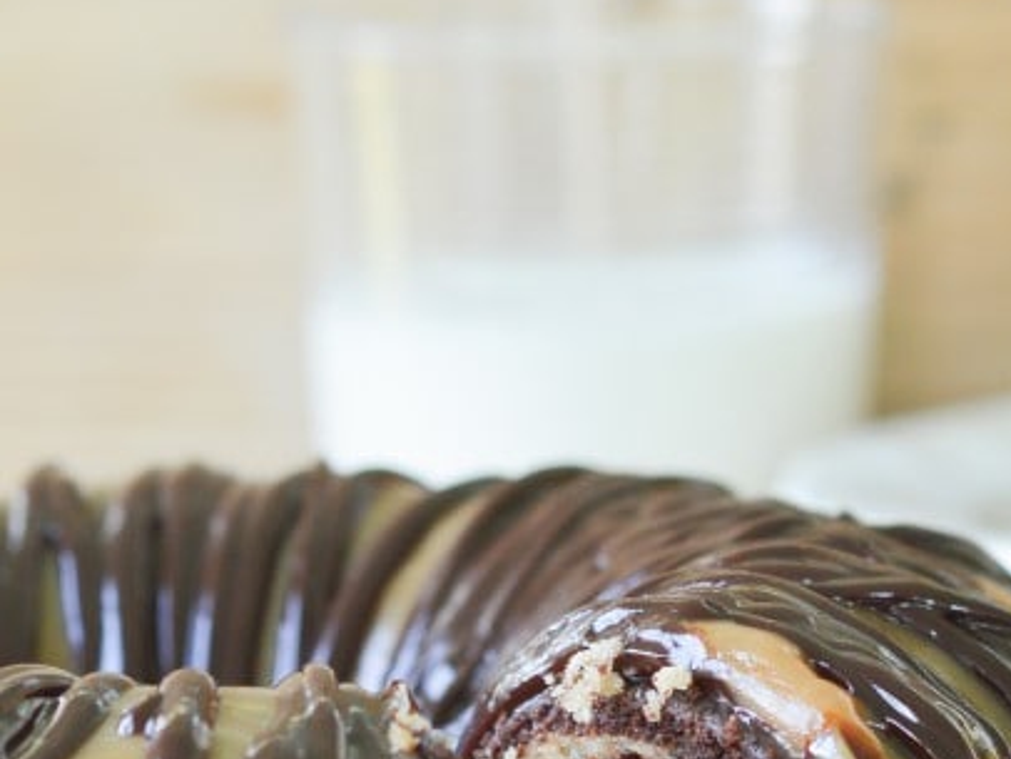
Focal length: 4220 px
The real width of the glass of milk @ x=596, y=230 is roughly 8.4 centimetres.
Taking depth into account, the white milk @ x=598, y=364 and the glass of milk @ x=596, y=230 are 3.3 centimetres apart.
Along its longest axis, the white milk @ x=598, y=364 measures 8.0 centimetres.
Measured from the camera, the glass of milk @ x=596, y=230 is 61.8 centimetres away.
